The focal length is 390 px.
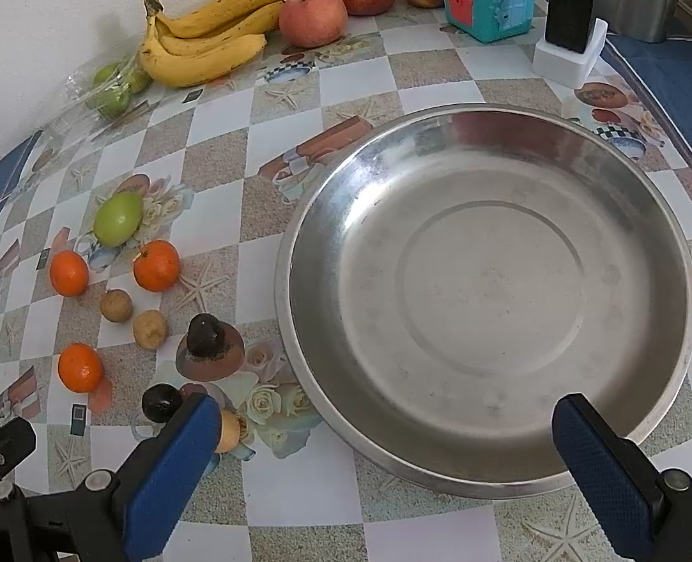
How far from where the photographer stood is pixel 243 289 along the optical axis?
254 mm

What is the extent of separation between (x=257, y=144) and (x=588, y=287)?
27.4cm

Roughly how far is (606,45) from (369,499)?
0.464 metres

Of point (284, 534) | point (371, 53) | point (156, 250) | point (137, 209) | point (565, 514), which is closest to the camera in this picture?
point (565, 514)

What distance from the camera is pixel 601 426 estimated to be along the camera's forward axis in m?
0.076

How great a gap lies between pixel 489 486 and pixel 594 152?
209 millimetres

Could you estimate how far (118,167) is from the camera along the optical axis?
0.361 metres

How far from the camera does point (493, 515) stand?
0.161 m

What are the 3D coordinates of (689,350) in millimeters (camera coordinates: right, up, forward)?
(171, -35, 139)

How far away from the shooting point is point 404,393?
0.658ft

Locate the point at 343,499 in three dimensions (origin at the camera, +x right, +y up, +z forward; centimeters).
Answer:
(-0.4, -11.5, 18.4)

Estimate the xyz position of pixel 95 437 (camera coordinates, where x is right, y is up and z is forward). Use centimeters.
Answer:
(-18.9, -11.3, 23.1)

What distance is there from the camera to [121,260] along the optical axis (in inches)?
11.80

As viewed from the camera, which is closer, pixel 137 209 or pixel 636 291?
pixel 636 291

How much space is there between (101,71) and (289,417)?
0.571 m

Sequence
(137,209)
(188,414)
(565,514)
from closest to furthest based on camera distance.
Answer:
(188,414) → (565,514) → (137,209)

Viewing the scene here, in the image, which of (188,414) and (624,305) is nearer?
(188,414)

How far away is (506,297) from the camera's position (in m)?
0.211

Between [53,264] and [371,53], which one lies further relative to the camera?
[371,53]

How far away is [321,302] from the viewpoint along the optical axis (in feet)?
0.730

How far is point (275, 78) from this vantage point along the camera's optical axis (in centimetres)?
35.4

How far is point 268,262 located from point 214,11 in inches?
13.51

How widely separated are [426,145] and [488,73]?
125mm
